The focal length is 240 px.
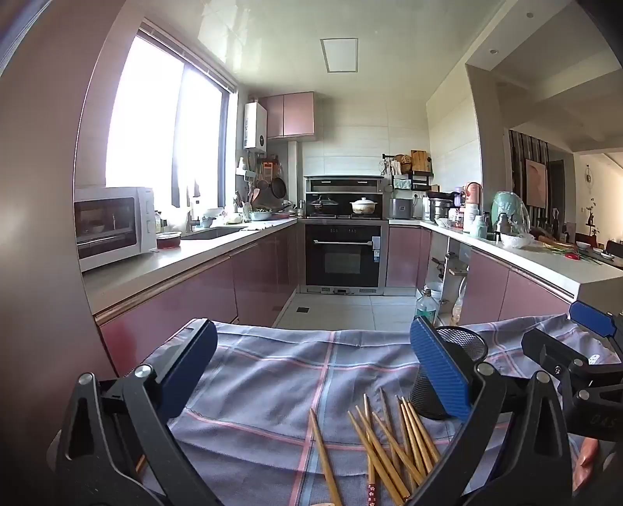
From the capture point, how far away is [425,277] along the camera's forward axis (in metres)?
2.108

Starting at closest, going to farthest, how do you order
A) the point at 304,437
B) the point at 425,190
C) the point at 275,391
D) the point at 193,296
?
1. the point at 304,437
2. the point at 275,391
3. the point at 193,296
4. the point at 425,190

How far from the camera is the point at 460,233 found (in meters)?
1.324

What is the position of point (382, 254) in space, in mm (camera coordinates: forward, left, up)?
(2321, -685, -24)

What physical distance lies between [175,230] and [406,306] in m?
2.034

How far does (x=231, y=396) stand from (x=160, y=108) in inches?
68.58

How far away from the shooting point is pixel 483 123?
1.321 metres

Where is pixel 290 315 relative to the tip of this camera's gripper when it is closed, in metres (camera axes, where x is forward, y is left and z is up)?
(1.902, 0.199, -0.515)

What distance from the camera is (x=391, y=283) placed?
238.1 cm

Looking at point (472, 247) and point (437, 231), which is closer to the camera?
point (472, 247)

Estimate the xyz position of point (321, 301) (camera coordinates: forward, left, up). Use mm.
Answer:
(2316, -80, -485)

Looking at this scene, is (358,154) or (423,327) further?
(358,154)

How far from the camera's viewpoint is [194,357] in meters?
0.081

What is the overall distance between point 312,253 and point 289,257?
0.333 meters

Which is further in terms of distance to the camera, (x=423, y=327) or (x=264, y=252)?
(x=264, y=252)

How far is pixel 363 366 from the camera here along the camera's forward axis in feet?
1.098

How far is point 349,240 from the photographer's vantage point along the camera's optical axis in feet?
7.709

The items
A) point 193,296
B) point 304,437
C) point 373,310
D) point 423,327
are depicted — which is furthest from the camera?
point 373,310

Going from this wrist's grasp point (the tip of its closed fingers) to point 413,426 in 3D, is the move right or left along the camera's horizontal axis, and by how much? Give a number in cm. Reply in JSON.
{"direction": "right", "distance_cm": 11.9}

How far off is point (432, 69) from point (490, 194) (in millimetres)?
1331

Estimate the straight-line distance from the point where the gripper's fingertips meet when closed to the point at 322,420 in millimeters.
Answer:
196

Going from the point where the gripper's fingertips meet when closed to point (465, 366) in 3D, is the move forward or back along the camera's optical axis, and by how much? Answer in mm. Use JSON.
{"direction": "back", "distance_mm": 64}

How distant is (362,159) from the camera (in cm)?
267.9

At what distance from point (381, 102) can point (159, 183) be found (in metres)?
2.621

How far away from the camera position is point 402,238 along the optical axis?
2250 mm

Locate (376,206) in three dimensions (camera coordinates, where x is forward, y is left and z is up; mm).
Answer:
(2572, -701, 509)

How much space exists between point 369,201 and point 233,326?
2.247m
